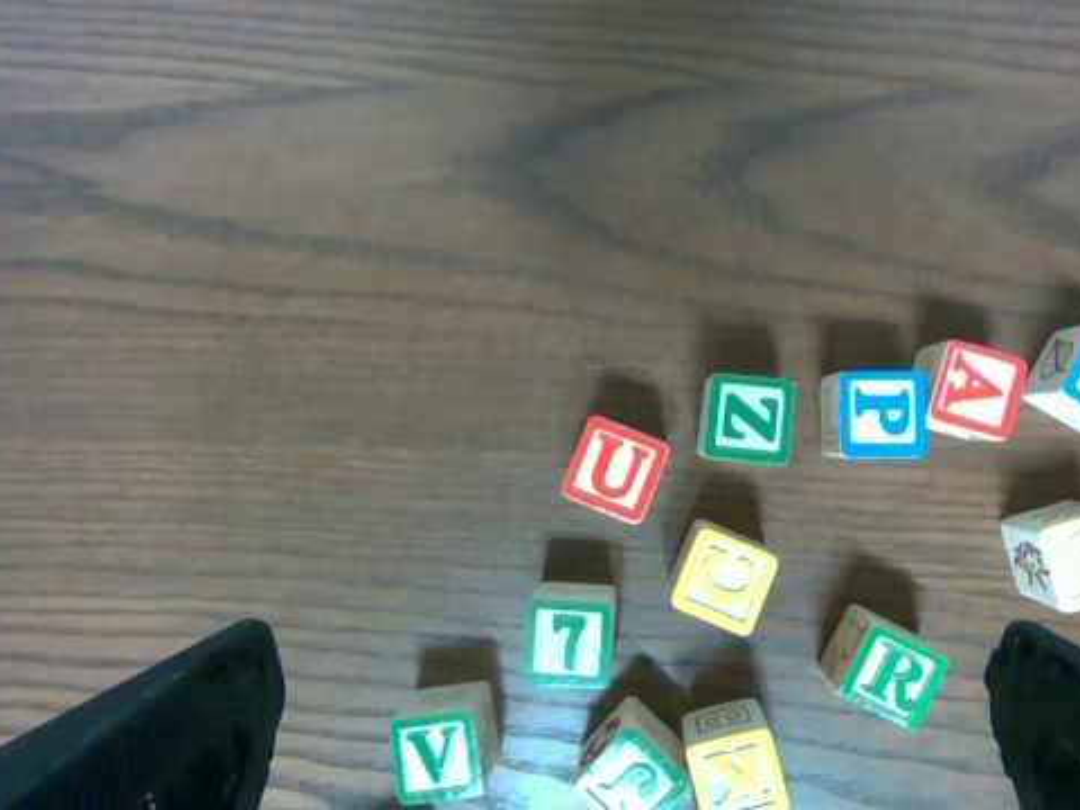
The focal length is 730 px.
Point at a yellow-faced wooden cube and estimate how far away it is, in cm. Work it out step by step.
Location: (725, 565)
Endpoints: (677, 559), (766, 596)
Span in pixels = √((766 - 677)² + (596 - 559)²) = 96 px
Actual span ≈ 3.3 cm
Depth = focal length × actual span / span in pixels = 730 × 3.3 / 96 = 25.1 cm
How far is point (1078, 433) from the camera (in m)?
0.283
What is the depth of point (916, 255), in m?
0.287
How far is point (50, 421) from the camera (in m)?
0.292
